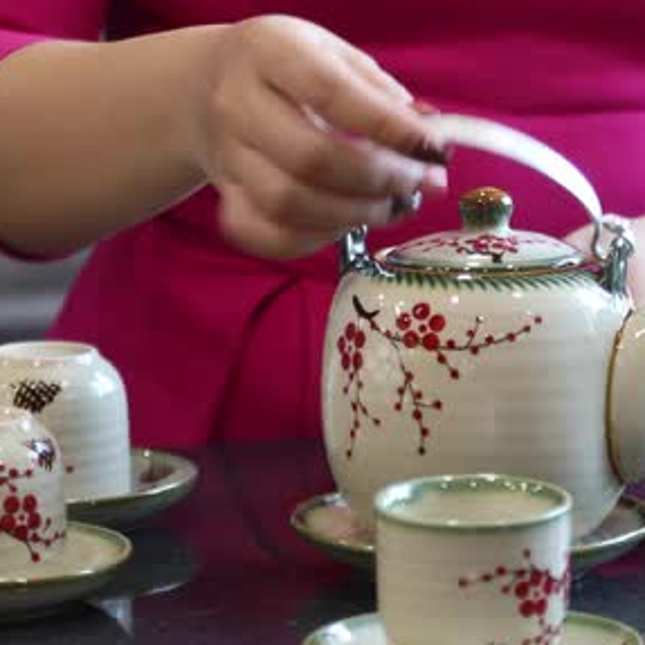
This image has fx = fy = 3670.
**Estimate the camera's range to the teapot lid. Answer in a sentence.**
I'd say 1.41 metres.

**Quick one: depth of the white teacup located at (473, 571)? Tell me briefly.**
1.23 metres.

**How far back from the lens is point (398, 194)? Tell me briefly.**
About 1.34 metres from the camera.

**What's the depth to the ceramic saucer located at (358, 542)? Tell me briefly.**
Estimated at 1.40 metres.

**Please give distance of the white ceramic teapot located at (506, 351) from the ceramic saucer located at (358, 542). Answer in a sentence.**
That's roughly 0.10 metres.

